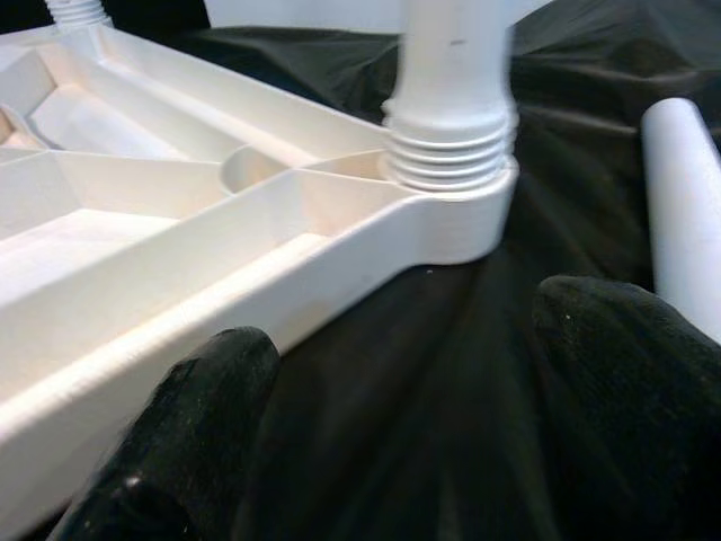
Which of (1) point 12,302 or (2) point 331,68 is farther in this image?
(2) point 331,68

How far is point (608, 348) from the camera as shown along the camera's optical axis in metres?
0.076

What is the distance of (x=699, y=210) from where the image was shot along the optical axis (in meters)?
0.173

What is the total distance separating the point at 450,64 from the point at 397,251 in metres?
0.063

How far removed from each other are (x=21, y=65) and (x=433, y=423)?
1.183ft

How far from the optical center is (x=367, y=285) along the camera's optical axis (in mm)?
160

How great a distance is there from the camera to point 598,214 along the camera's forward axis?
21.0 centimetres

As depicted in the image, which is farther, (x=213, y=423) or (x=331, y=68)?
(x=331, y=68)

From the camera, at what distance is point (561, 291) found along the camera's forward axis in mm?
94

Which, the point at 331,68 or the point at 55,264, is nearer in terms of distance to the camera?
the point at 55,264

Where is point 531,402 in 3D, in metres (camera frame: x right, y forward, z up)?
(0.047, 0.126, -0.038)

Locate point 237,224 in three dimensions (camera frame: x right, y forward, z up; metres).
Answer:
(-0.045, 0.164, 0.015)

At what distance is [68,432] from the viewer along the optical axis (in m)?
0.100

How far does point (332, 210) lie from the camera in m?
0.178

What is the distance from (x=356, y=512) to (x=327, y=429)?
0.023m

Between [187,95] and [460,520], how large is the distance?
0.280 meters

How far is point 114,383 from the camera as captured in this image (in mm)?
103

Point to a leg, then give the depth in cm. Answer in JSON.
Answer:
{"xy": [451, 103], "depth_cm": 14.4}
